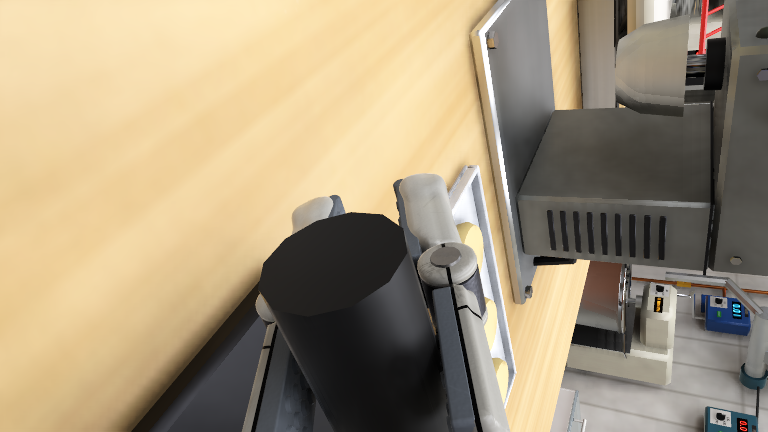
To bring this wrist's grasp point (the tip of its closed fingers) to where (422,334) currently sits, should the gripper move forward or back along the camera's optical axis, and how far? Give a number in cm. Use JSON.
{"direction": "back", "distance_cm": 4.6}

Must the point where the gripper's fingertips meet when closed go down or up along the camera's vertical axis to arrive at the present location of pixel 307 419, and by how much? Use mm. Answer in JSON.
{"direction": "down", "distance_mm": 30}

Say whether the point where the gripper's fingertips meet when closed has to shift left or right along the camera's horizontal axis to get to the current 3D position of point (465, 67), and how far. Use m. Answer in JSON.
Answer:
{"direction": "right", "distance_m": 0.062}

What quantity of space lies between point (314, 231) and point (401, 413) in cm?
3.3

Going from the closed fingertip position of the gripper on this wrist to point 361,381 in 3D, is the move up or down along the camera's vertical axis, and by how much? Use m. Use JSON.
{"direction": "down", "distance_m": 0.018}

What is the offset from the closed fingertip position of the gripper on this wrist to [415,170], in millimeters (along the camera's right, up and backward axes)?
(22, 35, -189)

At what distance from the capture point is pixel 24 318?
13.1cm

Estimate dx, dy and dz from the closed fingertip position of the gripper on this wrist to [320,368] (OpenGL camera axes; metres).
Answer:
(-0.007, -0.016, 0.050)

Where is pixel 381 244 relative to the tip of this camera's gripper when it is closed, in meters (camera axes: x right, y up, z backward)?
(0.002, 0.003, 0.049)

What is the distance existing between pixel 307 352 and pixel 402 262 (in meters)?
0.020

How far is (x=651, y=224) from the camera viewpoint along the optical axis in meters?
0.426

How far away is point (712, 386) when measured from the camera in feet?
9.389

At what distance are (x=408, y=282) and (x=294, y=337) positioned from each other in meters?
0.019

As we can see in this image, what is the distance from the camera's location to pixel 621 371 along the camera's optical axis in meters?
2.924

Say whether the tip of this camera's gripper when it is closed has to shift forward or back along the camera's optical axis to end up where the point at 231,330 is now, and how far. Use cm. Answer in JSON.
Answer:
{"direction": "forward", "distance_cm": 5.1}

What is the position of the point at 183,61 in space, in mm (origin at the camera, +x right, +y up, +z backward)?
(-64, 49, -168)

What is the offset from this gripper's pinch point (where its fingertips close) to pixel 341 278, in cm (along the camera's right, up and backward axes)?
(-0.4, -0.2, 5.3)

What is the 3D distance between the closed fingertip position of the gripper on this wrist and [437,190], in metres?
0.021

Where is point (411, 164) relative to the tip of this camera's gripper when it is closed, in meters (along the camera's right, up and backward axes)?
(0.019, 0.038, -0.184)

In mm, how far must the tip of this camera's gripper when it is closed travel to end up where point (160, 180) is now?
77
